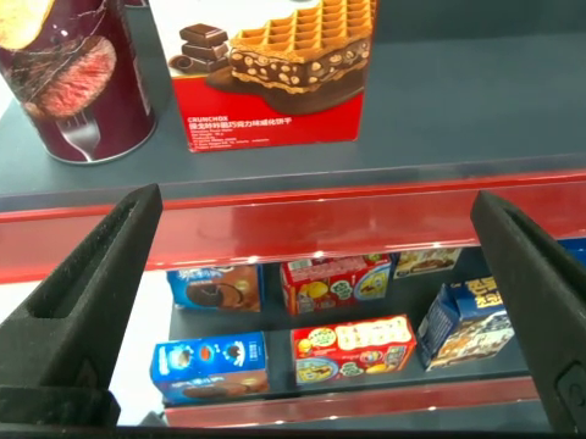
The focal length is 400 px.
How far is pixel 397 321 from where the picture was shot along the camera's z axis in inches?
19.28

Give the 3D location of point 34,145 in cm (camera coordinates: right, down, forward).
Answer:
(-15.0, -4.3, 22.7)

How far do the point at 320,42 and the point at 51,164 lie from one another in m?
0.158

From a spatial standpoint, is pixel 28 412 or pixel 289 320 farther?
pixel 289 320

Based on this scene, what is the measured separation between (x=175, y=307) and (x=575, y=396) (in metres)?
0.562

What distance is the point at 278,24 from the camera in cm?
17.2

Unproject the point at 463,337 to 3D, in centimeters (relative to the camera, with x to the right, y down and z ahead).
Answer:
(19.9, 13.8, 46.6)

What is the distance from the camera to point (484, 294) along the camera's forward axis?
17.17 inches

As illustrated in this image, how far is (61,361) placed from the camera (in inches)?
2.76

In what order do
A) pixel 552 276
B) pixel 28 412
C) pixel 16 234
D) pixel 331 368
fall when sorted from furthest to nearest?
1. pixel 331 368
2. pixel 16 234
3. pixel 552 276
4. pixel 28 412

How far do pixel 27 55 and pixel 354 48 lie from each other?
14.8cm

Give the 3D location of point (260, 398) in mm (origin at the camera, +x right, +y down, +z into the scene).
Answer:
(-41, 227, 501)

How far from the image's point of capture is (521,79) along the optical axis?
26.8 centimetres

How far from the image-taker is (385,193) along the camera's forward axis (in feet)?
0.689

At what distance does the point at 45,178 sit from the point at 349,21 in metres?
0.172

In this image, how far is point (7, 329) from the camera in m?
0.073

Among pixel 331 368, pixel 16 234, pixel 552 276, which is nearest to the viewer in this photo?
pixel 552 276

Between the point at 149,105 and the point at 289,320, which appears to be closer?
the point at 149,105

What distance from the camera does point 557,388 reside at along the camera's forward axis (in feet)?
0.281

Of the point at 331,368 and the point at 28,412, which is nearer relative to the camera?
the point at 28,412

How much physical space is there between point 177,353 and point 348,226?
33.2cm

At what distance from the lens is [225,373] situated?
44.9cm

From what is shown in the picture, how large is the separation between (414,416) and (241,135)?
0.493 metres
